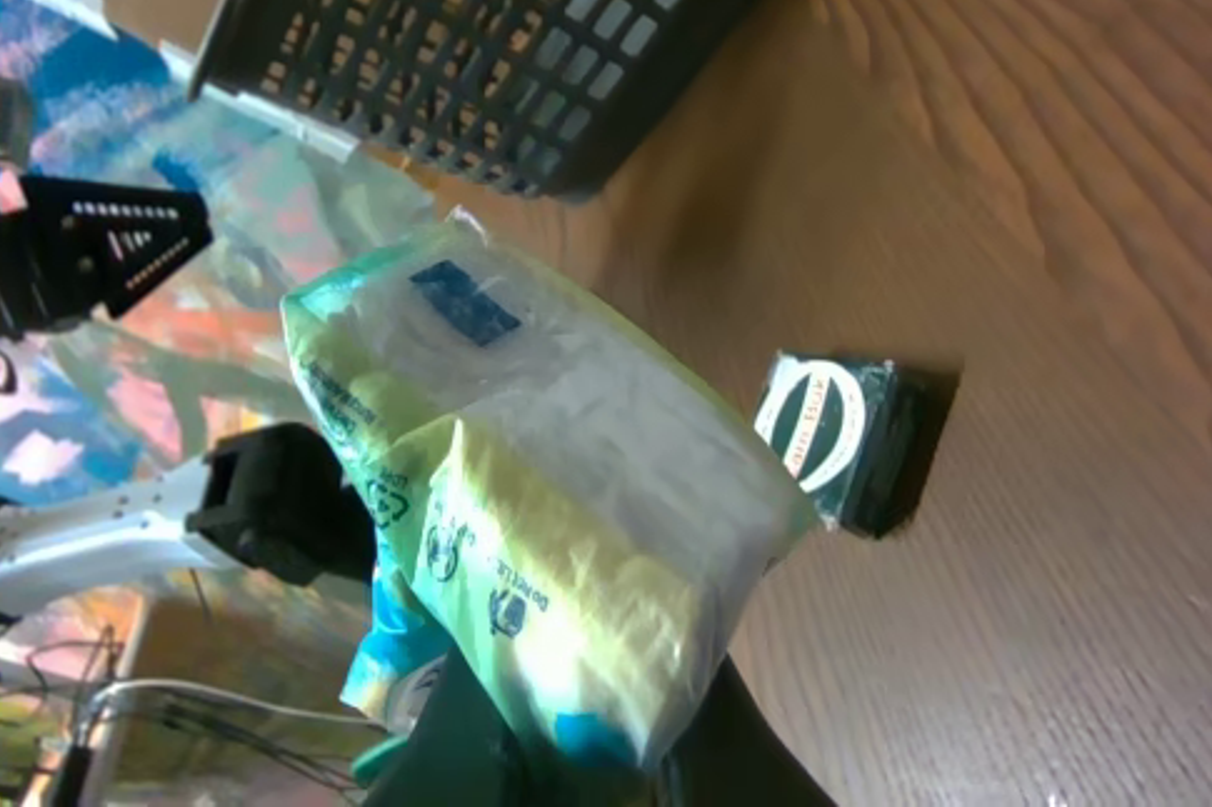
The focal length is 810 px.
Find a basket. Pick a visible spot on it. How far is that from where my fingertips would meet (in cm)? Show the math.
Where the fingertips would meet: pixel (558, 651), depth ≈ 9.5 cm
Basket: pixel (493, 36), depth ≈ 50.3 cm
Forward = object depth − fingertip depth = 50.3 − 9.5 = 40.8 cm
Right of the fingertips ≈ -4.1 cm
Down from the fingertips ≈ -23.2 cm
Straight-line distance = √(forward² + right² + down²) = √(40.8² + (-4.1)² + (-23.2)²) = 47.1 cm
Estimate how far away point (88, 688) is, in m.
1.41
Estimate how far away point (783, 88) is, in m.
0.46
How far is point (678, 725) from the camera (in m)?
0.06
